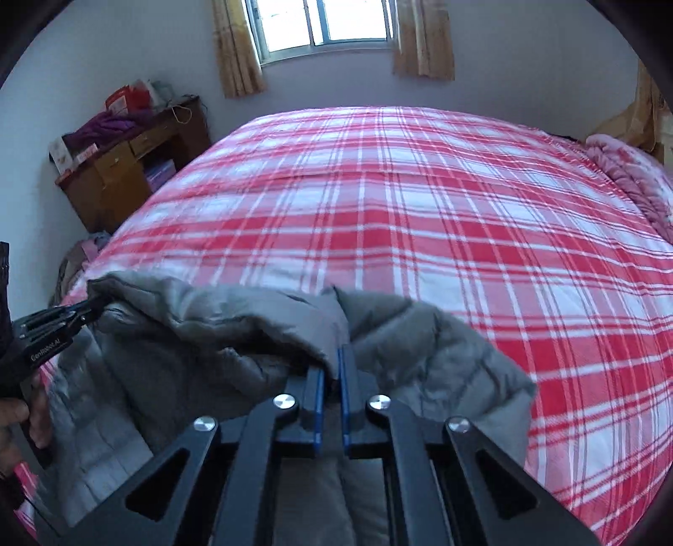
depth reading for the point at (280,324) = 0.120 meters
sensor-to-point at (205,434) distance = 0.063 meters
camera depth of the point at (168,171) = 1.437 meters
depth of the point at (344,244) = 0.278 meters
